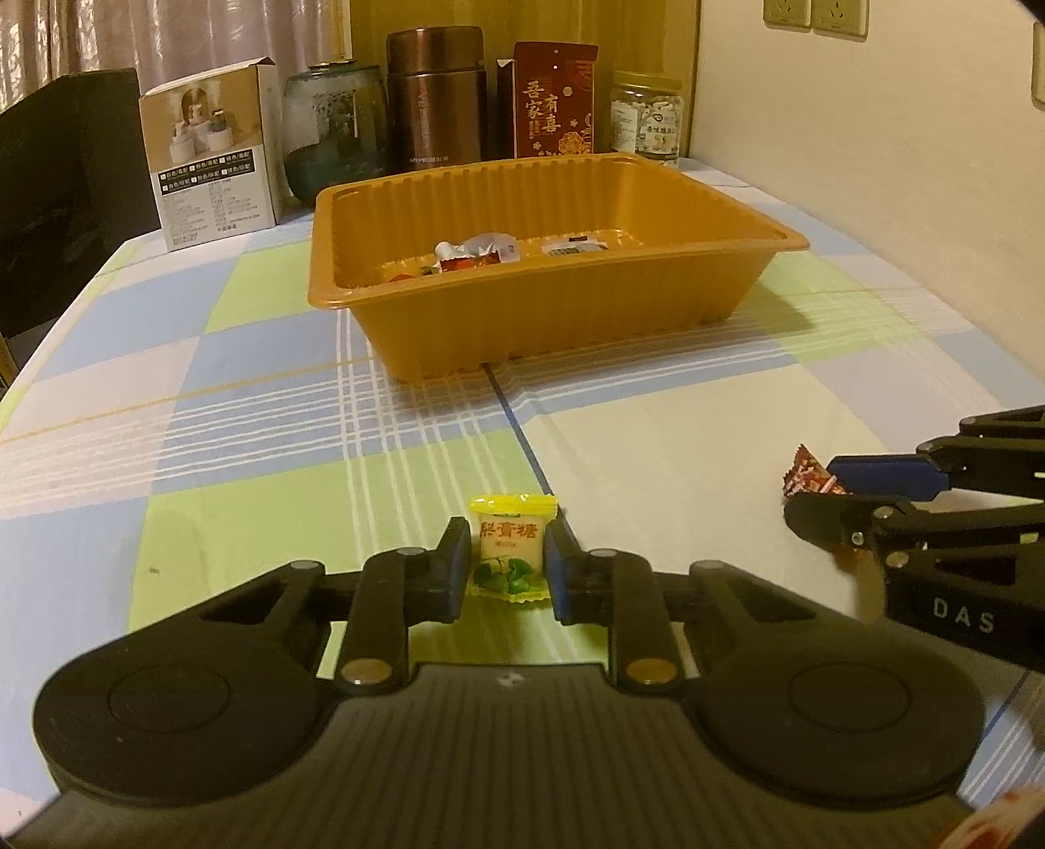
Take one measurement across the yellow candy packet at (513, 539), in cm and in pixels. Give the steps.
Real size ~ 3.6 cm
Endpoints: (513, 494), (513, 603)
Apparent size = 603 - 494 = 109 px
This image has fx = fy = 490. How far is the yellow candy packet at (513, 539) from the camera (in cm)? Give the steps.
Distance from the camera = focal length * real size / apparent size = 490 * 3.6 / 109 = 16.2 cm
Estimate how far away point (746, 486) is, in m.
0.18
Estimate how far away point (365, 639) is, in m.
0.07
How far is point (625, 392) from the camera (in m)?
0.23
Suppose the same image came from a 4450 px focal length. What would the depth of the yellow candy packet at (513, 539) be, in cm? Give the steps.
Distance from the camera = focal length * real size / apparent size = 4450 * 3.6 / 109 = 147.0 cm
